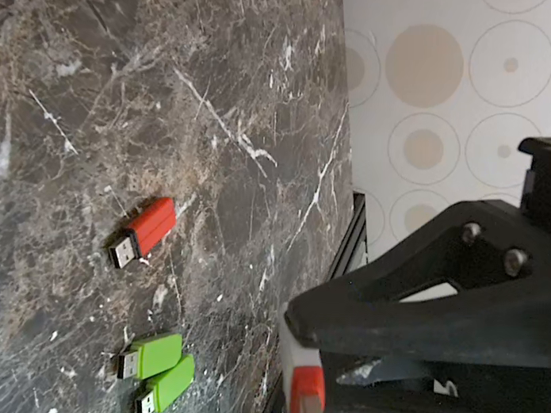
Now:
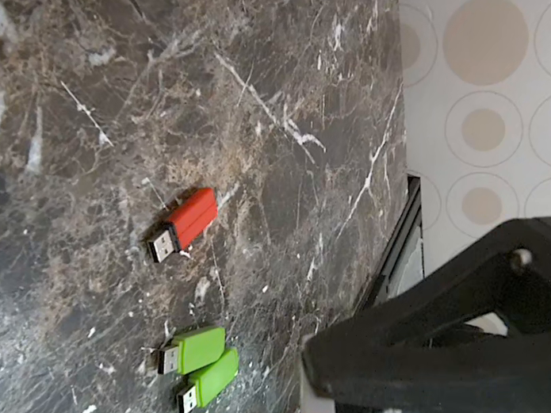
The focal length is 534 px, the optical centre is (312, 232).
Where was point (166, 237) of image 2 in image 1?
[127, 244]
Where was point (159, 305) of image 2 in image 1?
[119, 311]
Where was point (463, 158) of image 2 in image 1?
[405, 176]
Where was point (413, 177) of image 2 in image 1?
[358, 194]
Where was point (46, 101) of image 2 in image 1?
[15, 108]
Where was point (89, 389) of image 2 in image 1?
[50, 393]
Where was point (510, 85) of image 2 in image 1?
[447, 108]
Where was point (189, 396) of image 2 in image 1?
[147, 402]
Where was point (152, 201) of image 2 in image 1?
[114, 209]
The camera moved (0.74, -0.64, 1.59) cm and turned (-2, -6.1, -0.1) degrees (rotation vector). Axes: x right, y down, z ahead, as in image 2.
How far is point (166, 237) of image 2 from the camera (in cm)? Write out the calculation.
Same point in image 1: (127, 244)
Lens distortion: small
Corrected for the turn = (127, 244) rotated by (2, 6.1, 0.1) degrees = (189, 225)
Disparity in x = 189 - 166 = 23 px
Pixels from centre = 189 - 312 = -123 px
Depth = (focal length * move right - pixels from centre * move ahead) / disparity = (534 * 0.74 - (-123) * 1.59) / 23 = (395.16 - (-195.57)) / 23 = 590.73 / 23 = 25.7 cm
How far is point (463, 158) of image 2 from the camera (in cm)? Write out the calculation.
Same point in image 1: (405, 176)
Lens distortion: small
Corrected for the turn = (405, 176) rotated by (2, 6.1, 0.1) degrees = (466, 156)
Disparity in x = 466 - 463 = 3 px, too small to triangulate
Depth by eye: about 76.5 cm
